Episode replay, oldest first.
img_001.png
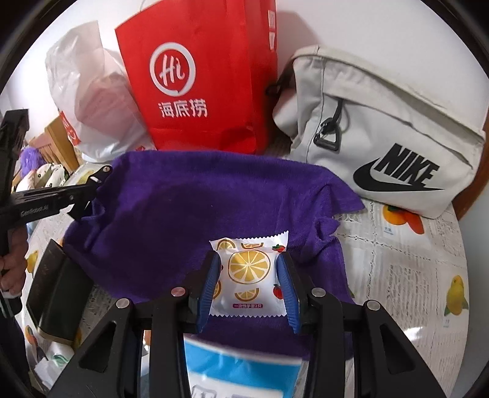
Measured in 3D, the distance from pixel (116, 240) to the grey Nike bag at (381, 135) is 352 millimeters.
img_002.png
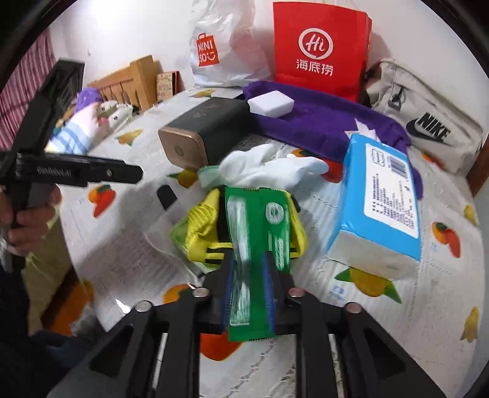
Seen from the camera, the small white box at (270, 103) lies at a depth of 299 millimeters.
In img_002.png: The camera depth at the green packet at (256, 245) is 128 millimeters.
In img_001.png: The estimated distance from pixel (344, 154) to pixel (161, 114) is 279 millimeters.
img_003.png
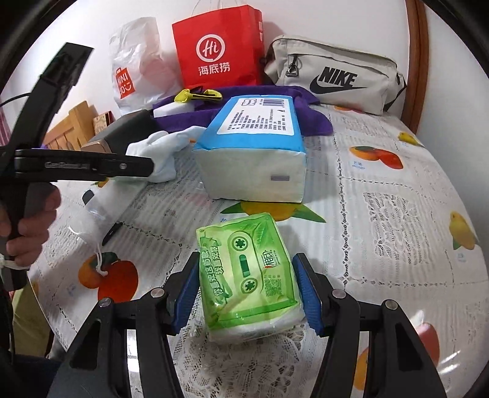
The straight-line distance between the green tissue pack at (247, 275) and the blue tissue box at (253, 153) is 84 millimeters.
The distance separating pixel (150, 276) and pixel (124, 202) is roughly 112 millimeters.
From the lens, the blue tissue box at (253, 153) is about 132 millimeters away.
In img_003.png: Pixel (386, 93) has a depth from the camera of 310 millimeters.
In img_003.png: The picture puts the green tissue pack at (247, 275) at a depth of 97 millimeters.
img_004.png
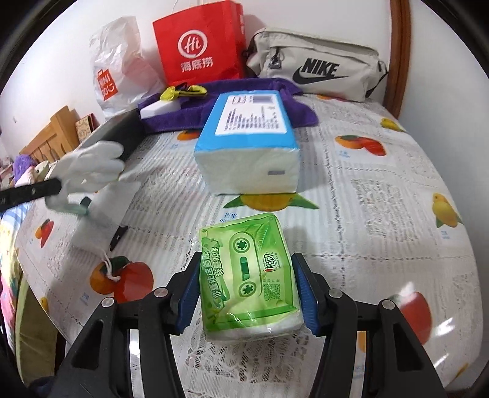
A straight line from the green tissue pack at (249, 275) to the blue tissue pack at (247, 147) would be 96 millimeters long.
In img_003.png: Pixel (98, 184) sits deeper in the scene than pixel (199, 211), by 58 millimeters.
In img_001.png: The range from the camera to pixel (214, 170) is 255 millimeters.
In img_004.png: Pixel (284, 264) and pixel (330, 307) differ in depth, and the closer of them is pixel (330, 307).
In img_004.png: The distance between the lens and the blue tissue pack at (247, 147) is 143 millimeters.
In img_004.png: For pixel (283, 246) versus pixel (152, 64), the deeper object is pixel (152, 64).
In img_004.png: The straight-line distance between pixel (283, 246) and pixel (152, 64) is 670 millimeters.
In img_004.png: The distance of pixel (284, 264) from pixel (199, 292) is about 50 millimeters.
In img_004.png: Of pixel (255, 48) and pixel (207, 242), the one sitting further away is pixel (255, 48).
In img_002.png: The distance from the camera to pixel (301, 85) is 395 millimeters.
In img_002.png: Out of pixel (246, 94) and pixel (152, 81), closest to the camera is pixel (246, 94).
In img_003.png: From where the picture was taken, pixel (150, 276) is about 124 millimeters away.
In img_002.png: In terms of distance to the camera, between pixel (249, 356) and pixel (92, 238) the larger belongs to pixel (92, 238).
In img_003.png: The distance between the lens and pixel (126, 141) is 236 millimeters.
